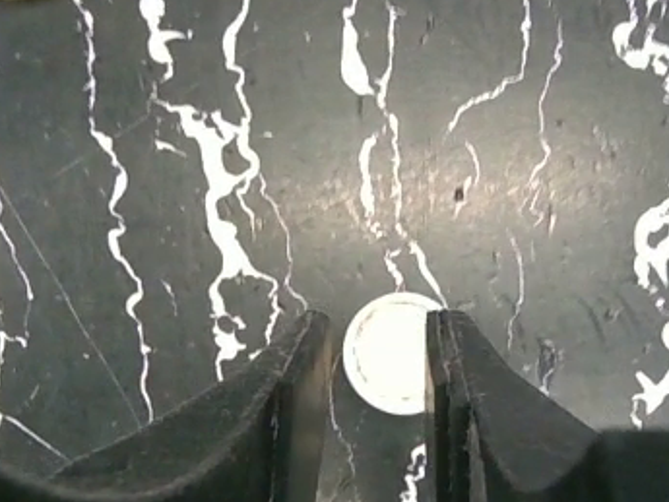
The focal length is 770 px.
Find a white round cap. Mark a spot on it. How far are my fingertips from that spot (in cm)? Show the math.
Where the fingertips would meet: at (376, 323), depth ≈ 14.9 cm
White round cap: at (384, 342), depth ≈ 26.7 cm
Forward = object depth - fingertip depth = 26.7 - 14.9 = 11.8 cm
Right of the fingertips ≈ -0.4 cm
Down from the fingertips ≈ 2.0 cm
Distance = sqrt(forward^2 + right^2 + down^2) = sqrt(11.8^2 + (-0.4)^2 + 2.0^2) = 12.0 cm
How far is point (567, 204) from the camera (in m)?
0.271
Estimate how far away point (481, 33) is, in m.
0.274
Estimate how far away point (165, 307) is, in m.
0.266
